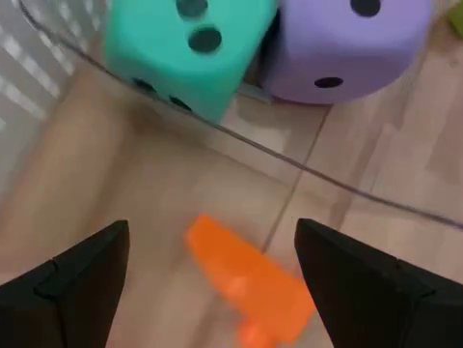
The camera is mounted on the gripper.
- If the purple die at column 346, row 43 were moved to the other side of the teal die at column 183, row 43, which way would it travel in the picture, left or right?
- left
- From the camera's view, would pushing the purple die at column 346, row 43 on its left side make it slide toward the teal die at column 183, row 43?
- no
